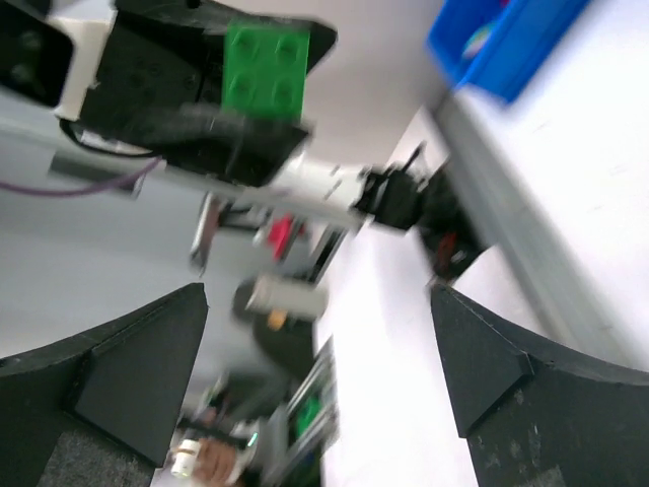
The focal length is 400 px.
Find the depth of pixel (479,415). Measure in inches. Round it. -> Depth: 4 inches.
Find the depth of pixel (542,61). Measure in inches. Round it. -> Depth: 20 inches.
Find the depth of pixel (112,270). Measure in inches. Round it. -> Depth: 103 inches.
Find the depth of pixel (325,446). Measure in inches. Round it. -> Depth: 32 inches.
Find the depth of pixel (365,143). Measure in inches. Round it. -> Depth: 33 inches.
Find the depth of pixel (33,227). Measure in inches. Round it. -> Depth: 98 inches.
